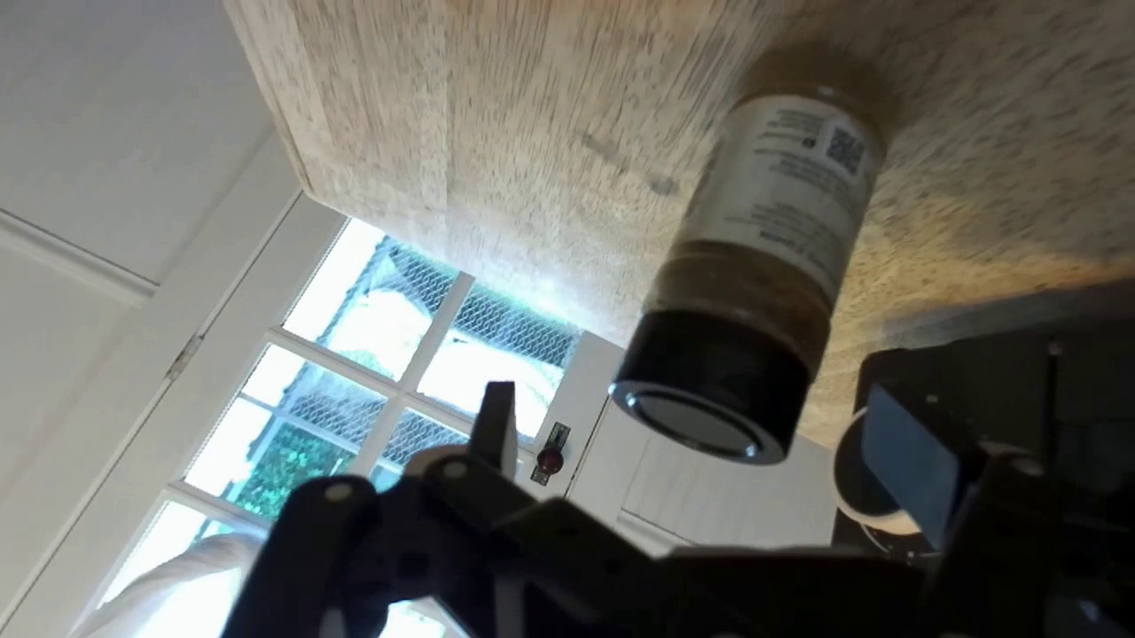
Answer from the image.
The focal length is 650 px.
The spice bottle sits 15.4 cm from the camera.
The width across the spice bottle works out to 4.1 cm.
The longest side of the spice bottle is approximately 11.0 cm.
